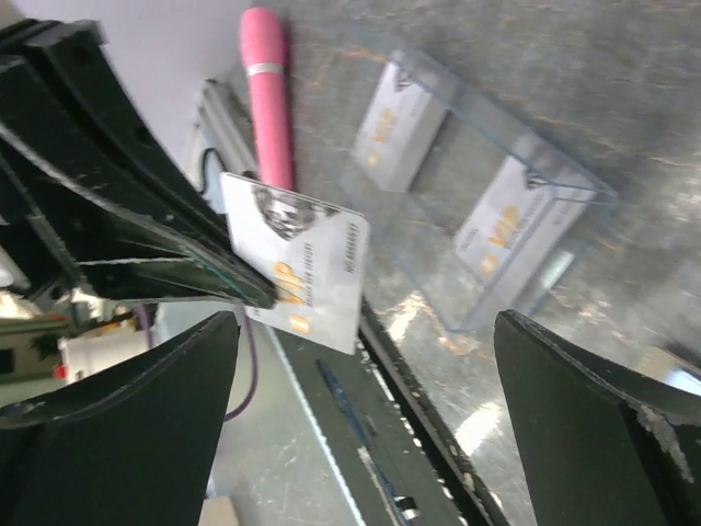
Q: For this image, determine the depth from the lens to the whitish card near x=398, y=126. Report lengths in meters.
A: 0.336 m
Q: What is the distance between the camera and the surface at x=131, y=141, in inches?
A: 7.1 in
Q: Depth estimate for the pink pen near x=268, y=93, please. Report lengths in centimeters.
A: 49.9 cm
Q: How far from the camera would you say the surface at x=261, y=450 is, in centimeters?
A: 59.0 cm
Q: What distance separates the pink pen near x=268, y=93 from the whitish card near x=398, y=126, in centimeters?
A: 21.7 cm
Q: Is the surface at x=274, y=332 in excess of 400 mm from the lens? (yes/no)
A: yes
